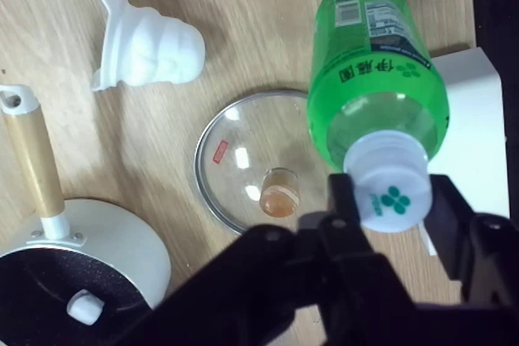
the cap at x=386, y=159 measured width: 27 millimeters.
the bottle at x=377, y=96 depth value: 176 millimeters.
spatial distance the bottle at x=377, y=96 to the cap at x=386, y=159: 32 millimeters.
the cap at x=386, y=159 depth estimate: 155 millimeters.
